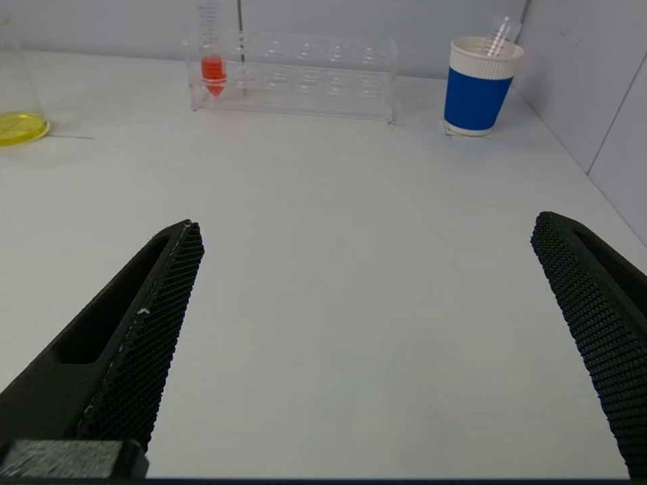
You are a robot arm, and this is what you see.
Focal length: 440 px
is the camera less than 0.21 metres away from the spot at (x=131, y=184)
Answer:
No
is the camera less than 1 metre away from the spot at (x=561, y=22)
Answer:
Yes
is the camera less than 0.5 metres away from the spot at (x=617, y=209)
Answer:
Yes
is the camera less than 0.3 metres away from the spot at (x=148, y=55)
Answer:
No
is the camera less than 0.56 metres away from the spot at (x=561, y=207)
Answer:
Yes
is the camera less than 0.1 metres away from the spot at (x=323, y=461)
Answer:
No
